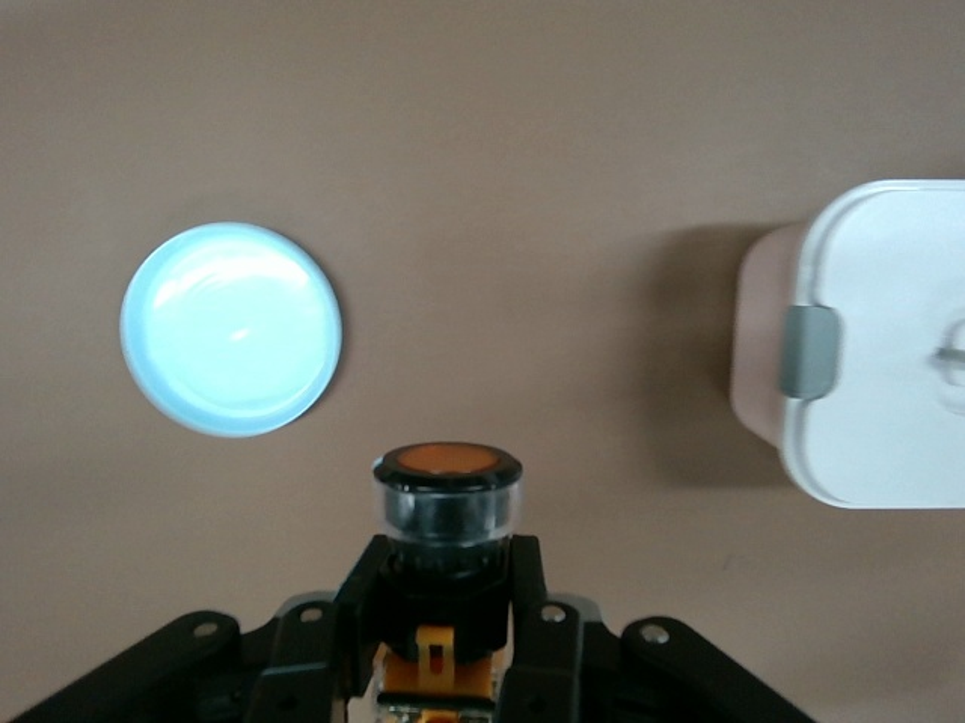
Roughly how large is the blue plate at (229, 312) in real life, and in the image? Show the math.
Actual size: about 19.0 cm
Edge pixels: (121, 329), (341, 329)
Size in pixels = 341 - 121 = 220 px
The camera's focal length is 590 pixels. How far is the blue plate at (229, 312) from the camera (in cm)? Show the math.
Distance from the camera = focal length * actual size / size in pixels = 590 * 19.0 / 220 = 51.0 cm
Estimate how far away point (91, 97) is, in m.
0.49
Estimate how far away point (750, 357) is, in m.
0.50
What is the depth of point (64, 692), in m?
0.09
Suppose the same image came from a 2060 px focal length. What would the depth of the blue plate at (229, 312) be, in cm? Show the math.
Distance from the camera = focal length * actual size / size in pixels = 2060 * 19.0 / 220 = 177.9 cm
